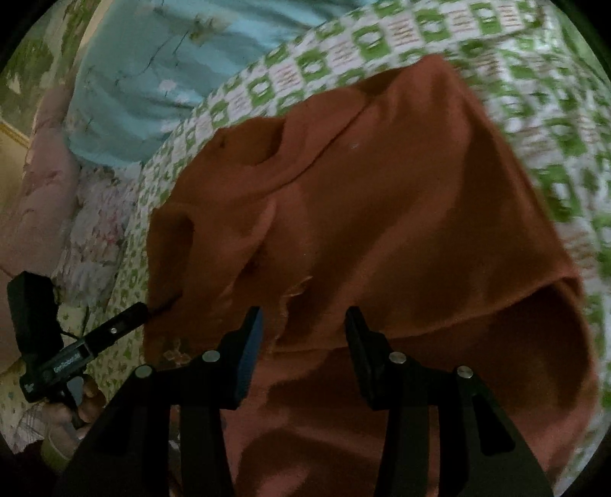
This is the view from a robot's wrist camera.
Seen from the camera, the surface at column 235, row 86 lies at a depth of 27.2 centimeters.
The range from the camera to the surface at column 356, row 417 is 12.2 centimeters.
Between the surface at column 127, row 229 and the surface at column 330, row 401, the object deeper in the scene is the surface at column 127, row 229.
The surface at column 304, row 443 lies at roughly 13.5 centimeters from the camera.
Out of the surface at column 384, row 257 and the surface at column 408, row 343, closest to the camera is the surface at column 408, row 343.
The direct distance between the surface at column 408, row 343 and the surface at column 330, row 401 works out to 6.8 centimeters.
